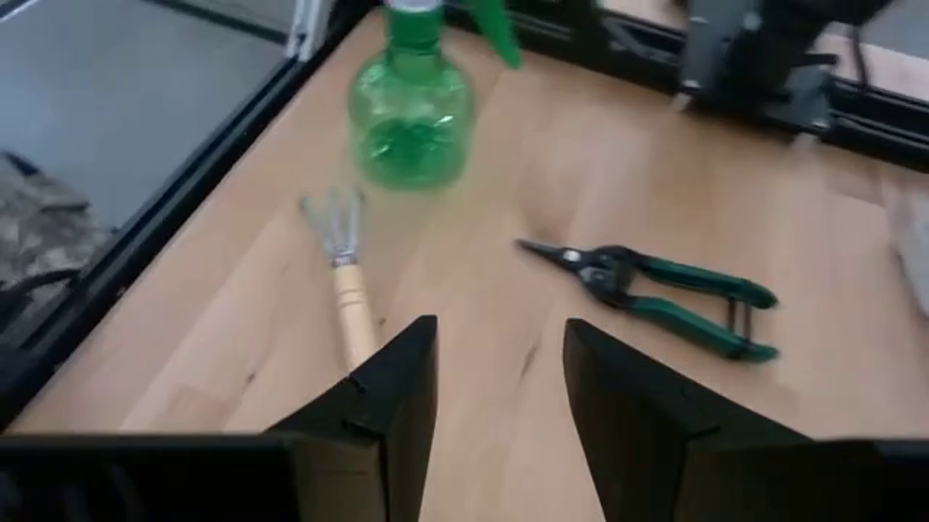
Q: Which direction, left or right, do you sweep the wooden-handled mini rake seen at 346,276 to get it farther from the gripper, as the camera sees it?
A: Left.
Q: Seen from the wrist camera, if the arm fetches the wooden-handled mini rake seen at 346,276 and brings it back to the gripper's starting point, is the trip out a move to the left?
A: Yes.
